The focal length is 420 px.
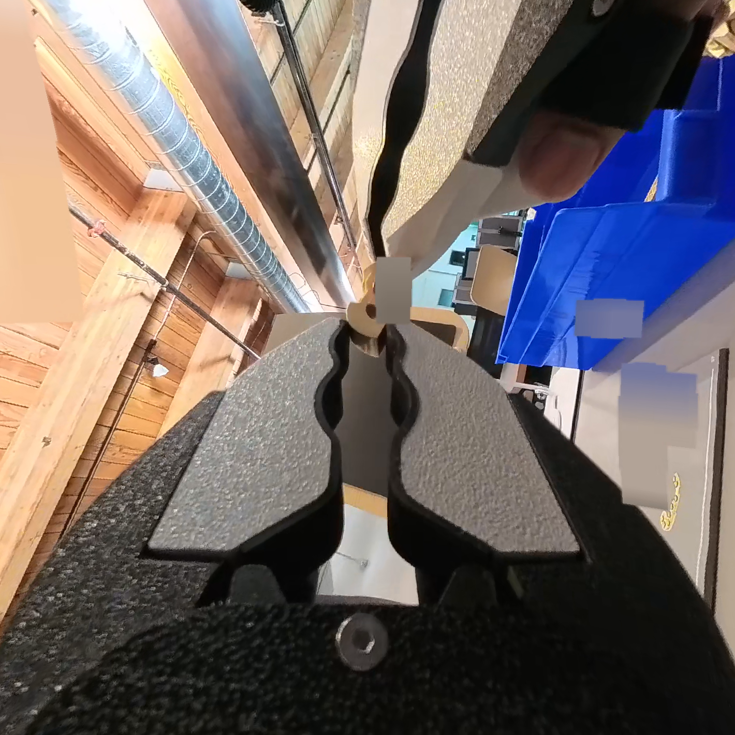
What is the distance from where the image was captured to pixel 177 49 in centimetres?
225.1

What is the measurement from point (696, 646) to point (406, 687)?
0.124 feet

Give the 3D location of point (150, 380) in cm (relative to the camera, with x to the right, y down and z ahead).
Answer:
(-182.3, 8.9, 351.6)

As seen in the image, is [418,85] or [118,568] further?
[418,85]

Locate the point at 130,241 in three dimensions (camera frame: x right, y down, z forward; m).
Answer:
(-1.619, -0.877, 2.835)

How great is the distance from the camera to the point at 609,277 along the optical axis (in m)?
0.303

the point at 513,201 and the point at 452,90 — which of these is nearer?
the point at 452,90

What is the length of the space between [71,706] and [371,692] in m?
0.032

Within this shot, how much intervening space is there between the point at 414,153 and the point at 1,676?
133mm

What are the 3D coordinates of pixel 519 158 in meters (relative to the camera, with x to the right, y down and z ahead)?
(0.042, -0.059, 0.114)

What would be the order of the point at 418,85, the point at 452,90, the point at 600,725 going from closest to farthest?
1. the point at 600,725
2. the point at 452,90
3. the point at 418,85

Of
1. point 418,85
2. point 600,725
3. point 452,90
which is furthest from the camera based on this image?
point 418,85

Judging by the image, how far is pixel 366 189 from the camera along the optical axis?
0.140 meters

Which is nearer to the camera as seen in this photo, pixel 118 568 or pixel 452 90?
pixel 118 568

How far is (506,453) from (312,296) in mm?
4731

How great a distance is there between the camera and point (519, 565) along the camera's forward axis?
0.062 meters

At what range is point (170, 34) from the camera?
2.177 metres

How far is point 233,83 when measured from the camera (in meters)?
2.365

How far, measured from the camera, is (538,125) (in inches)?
4.21

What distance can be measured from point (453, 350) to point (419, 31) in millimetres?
89

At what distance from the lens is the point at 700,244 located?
25.5 cm

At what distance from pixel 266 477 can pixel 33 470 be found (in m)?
3.095

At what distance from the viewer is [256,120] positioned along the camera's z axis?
2592mm
